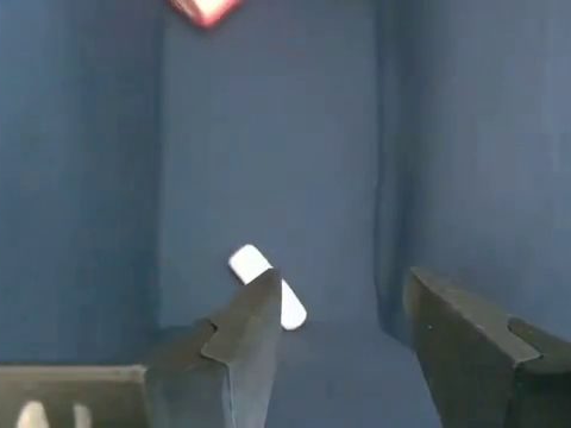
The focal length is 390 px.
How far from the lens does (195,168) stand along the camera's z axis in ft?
1.096

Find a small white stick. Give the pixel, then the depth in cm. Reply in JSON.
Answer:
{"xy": [249, 263], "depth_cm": 33.0}

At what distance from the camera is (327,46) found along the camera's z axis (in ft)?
1.202

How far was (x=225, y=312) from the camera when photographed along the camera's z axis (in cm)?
7.7

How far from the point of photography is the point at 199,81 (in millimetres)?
342

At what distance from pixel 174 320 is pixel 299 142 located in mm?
187

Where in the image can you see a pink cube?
(202,10)

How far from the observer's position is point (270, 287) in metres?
0.090

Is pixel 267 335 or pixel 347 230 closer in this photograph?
pixel 267 335

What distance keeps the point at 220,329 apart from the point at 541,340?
0.180 ft

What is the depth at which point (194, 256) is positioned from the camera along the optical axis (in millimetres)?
325

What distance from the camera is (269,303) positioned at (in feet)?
0.274

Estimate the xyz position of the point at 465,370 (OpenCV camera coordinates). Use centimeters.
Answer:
(3.4, 2.9, 7.0)

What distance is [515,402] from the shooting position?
0.056 metres

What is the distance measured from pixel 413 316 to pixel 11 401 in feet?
0.270

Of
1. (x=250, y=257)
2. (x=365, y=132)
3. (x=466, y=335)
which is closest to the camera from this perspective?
(x=466, y=335)

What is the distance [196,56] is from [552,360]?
35.1 centimetres

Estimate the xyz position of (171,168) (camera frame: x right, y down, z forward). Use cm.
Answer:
(-9.5, -3.8, 33.0)

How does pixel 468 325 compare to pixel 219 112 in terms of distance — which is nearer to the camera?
pixel 468 325
